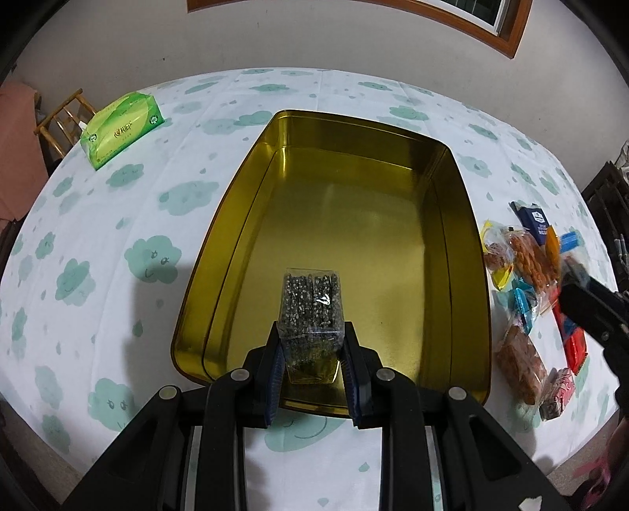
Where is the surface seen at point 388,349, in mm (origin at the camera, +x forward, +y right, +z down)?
(155, 52, 57)

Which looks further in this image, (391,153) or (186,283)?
(391,153)

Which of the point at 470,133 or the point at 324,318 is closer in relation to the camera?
the point at 324,318

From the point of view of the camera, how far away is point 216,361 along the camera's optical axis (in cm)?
13.9

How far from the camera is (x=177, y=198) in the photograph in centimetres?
20.5

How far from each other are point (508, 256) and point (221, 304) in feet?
0.807

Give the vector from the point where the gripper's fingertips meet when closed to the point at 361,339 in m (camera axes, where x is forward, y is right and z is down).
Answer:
(0.027, 0.032, 0.014)

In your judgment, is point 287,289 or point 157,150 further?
point 157,150

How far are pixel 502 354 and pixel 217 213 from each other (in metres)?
0.235

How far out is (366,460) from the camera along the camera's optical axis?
0.391 ft

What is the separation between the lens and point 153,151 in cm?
24.2

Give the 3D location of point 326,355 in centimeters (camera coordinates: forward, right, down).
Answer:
(10.5, 0.6, 4.0)

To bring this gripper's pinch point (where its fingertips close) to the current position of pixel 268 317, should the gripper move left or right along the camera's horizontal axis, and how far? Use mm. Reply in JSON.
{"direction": "left", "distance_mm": 31}

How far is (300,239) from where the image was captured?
0.191m

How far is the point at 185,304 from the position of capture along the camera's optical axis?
11.3 cm

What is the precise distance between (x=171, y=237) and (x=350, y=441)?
0.692 ft

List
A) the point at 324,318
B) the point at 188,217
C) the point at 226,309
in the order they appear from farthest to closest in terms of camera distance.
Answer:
the point at 188,217 → the point at 226,309 → the point at 324,318

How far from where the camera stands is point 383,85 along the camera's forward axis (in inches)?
14.49

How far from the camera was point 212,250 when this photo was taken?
0.441 ft

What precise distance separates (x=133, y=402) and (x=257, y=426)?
13.7 centimetres

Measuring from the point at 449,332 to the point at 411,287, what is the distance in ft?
0.153

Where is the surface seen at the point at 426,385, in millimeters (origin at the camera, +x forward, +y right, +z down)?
(144, 80, 84)

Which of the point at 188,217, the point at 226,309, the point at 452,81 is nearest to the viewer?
the point at 226,309

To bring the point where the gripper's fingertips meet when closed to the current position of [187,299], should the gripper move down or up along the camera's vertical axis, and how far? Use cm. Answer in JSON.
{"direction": "up", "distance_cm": 1.8}

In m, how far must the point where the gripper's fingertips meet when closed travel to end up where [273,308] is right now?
0.044

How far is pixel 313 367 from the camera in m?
0.114
